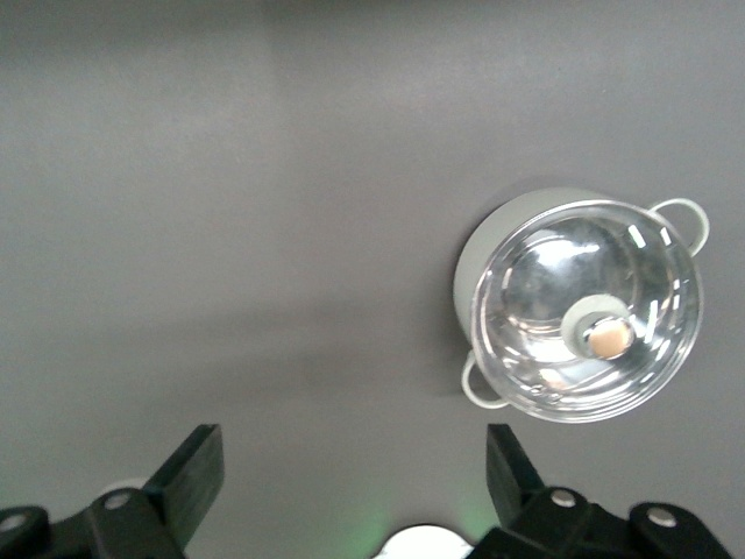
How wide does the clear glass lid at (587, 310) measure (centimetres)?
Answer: 24
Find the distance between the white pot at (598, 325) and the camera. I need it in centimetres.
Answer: 41
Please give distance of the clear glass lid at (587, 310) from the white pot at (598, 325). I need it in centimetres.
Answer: 2
